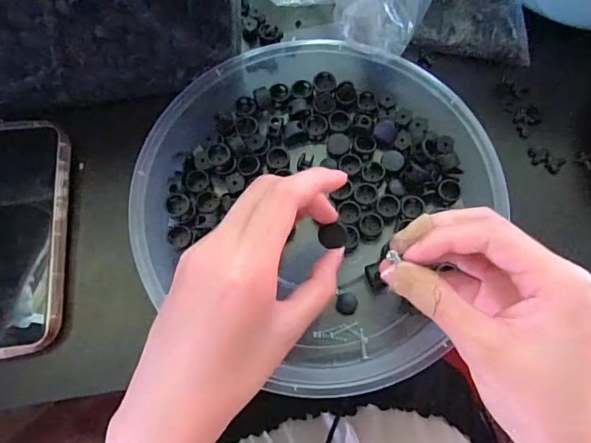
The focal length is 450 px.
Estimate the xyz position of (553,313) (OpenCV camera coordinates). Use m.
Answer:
(0.112, 0.040, 0.190)

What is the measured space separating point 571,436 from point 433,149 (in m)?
0.19

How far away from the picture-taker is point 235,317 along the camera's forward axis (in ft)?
0.65

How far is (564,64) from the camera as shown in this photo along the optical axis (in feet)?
1.20

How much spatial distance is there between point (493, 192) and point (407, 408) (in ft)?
0.88

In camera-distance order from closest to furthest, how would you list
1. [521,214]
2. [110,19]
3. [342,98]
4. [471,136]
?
1. [110,19]
2. [471,136]
3. [342,98]
4. [521,214]

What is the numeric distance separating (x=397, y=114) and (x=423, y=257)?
0.504 ft

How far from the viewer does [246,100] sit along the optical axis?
342 millimetres

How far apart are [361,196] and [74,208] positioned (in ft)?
0.67

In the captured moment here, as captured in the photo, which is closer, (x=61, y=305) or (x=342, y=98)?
(x=61, y=305)

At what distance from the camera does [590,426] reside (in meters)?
0.19

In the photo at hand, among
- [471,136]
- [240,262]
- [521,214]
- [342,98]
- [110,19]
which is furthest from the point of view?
[521,214]

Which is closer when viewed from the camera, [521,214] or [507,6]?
[507,6]

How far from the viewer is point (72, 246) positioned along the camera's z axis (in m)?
0.32

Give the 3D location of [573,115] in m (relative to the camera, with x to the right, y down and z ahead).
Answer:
(0.229, -0.087, 0.360)

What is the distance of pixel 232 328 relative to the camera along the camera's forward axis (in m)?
0.20

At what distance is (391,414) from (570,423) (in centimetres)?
28.5

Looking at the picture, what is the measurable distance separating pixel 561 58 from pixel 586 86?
32mm

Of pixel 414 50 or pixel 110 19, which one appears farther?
pixel 414 50

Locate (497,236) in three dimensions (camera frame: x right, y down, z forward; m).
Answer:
(0.090, 0.007, 0.197)

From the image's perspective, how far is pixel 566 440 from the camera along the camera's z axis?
0.19 m

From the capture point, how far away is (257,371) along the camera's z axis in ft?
0.71

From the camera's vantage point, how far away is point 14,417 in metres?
0.60
